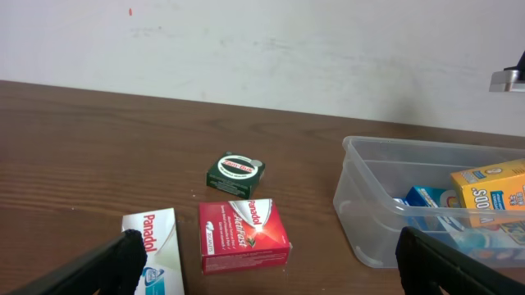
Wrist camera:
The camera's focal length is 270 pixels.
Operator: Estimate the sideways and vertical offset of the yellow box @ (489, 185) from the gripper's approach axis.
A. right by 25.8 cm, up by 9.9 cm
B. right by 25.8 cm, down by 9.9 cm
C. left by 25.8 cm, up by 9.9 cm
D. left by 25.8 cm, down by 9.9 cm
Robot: B
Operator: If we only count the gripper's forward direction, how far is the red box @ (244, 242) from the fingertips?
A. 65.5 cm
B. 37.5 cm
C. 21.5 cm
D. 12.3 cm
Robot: D
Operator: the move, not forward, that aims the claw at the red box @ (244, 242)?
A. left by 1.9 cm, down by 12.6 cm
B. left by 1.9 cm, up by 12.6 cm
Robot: A
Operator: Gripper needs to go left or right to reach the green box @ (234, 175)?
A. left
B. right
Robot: A
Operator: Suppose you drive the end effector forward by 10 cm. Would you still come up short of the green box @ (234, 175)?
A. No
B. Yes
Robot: B
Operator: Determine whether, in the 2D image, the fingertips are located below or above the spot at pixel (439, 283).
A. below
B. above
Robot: B
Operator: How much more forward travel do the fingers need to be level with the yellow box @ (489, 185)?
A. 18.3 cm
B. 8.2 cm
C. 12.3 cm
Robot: A
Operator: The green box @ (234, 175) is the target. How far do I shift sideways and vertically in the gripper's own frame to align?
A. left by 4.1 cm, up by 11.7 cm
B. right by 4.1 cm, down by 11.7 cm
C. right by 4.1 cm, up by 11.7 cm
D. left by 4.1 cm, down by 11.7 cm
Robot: D
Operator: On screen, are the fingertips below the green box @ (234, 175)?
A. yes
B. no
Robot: A
